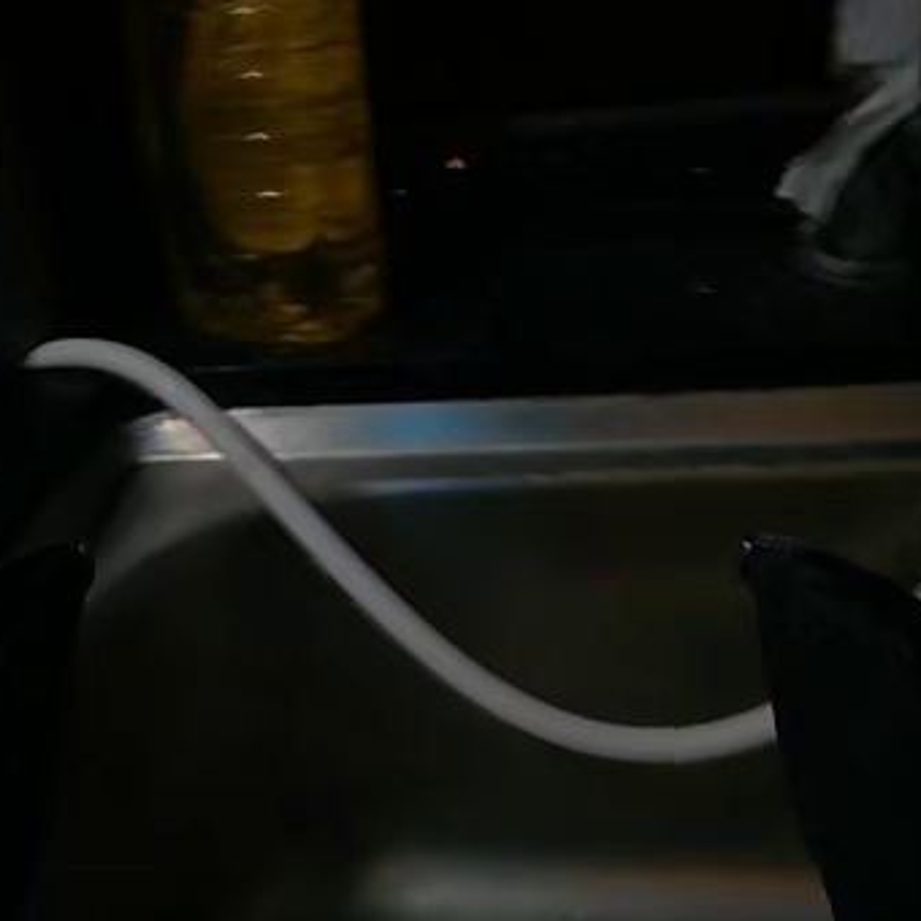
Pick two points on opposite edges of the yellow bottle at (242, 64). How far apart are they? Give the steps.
True size ≈ 7.8 cm
Edge pixels: (146, 75), (358, 52)
Apparent size = √((358 − 146)² + (75 − 52)²) = 213 px
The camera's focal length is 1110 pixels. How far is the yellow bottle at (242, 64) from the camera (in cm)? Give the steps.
Distance from the camera = focal length × true size ÷ apparent size = 1110 × 7.8 ÷ 213 = 40.6 cm
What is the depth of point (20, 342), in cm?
41.2
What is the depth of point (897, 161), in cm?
32.9
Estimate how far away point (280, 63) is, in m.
0.38
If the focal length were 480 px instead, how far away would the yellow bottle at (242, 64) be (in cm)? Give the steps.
Distance from the camera = focal length × true size ÷ apparent size = 480 × 7.8 ÷ 213 = 17.6 cm
